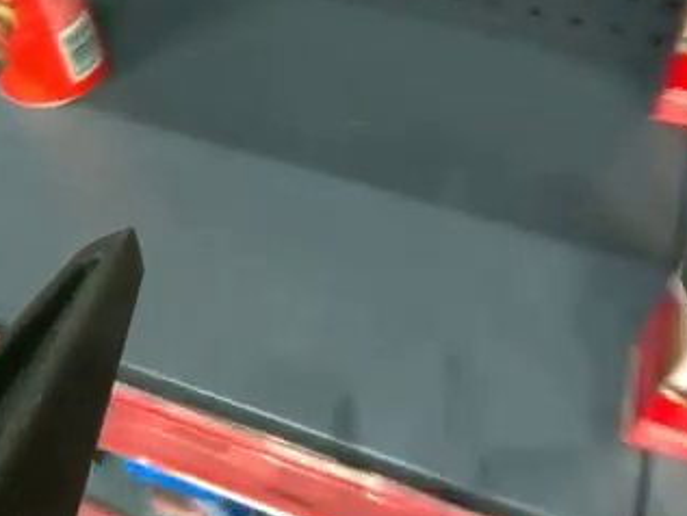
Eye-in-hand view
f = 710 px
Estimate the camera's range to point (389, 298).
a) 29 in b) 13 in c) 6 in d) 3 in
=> b)
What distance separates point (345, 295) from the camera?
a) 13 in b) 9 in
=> a)
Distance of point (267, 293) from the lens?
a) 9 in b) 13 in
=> b)
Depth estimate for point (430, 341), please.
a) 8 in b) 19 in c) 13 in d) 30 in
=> c)
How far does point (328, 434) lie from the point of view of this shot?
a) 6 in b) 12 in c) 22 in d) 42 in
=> b)
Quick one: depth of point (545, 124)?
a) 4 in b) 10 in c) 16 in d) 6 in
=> c)
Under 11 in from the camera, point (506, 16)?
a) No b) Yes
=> a)
